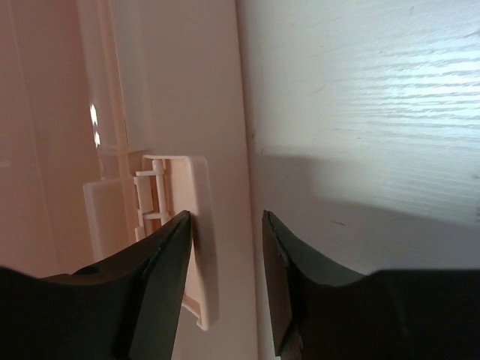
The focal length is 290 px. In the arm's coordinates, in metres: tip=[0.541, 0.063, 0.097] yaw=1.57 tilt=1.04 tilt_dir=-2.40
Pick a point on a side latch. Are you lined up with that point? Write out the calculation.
Side latch: at (176, 187)
Spot straight below the gripper: (227, 217)
Gap right in the picture ≈ -0.025 m
Gap up in the picture ≈ 0.013 m
Picture right, in the arm's axes = (cos(yaw), sin(yaw)) = (cos(1.57), sin(1.57)) = (0.001, 1.000)
Picture up, in the arm's axes = (-sin(yaw), cos(yaw)) = (-1.000, 0.001)
Move = gap right × picture right + gap up × picture up = -0.025 × (0.001, 1.000) + 0.013 × (-1.000, 0.001) = (-0.013, -0.025) m
Goal = tip + move = (0.541, 0.063) + (-0.013, -0.025) = (0.528, 0.038) m
Distance to move = √((-0.013)² + (-0.025)²) = 0.028 m
Lined up (within 0.02 m)? 0.028 ≥ 0.02, so no
